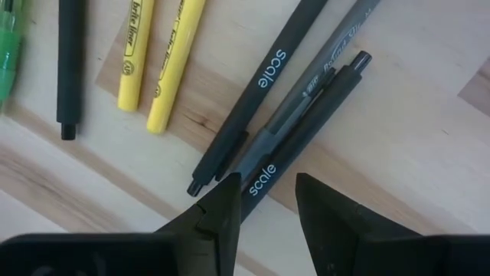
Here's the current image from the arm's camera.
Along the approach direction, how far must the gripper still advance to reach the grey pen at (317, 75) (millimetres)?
16 millimetres
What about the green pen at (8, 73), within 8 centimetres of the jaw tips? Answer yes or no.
No
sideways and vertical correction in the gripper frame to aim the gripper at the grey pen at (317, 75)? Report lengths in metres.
Right 0.020 metres, up 0.044 metres
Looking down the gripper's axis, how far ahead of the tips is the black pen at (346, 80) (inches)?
0.6 inches
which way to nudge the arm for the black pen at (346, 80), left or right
Right
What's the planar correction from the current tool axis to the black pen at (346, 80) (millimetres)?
Right 33 millimetres, up 42 millimetres
